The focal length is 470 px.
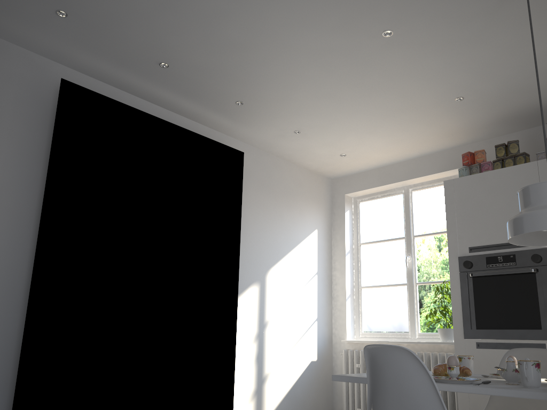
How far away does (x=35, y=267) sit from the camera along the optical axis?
267cm

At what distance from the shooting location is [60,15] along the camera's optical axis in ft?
8.84

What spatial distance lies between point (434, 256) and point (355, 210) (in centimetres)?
736

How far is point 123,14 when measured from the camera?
2672 mm

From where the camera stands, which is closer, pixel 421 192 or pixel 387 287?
pixel 387 287

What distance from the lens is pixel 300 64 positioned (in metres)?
3.11

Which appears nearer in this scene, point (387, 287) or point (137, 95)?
point (137, 95)

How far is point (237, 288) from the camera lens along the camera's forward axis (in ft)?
12.4

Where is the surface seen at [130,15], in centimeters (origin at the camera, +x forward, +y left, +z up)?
(268, 81, 118)

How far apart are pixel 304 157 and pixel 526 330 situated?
2.46 meters

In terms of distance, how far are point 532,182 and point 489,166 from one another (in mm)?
385

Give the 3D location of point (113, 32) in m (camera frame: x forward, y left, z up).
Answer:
(2.83, 0.96, 1.14)

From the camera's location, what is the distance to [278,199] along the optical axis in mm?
4584

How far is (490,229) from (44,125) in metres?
3.18

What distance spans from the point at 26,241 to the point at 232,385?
5.85ft

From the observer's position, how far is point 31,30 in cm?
283

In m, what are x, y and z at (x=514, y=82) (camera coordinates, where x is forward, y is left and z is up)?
(3.26, -1.66, 0.97)

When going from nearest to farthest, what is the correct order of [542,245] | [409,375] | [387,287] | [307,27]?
[409,375] → [542,245] → [307,27] → [387,287]

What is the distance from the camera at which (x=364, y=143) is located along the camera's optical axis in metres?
4.32

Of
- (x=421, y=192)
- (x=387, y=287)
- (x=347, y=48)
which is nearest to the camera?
(x=347, y=48)

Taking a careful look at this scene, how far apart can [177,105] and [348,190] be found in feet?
7.16

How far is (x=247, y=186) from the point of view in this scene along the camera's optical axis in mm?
4300

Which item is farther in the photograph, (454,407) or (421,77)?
(454,407)
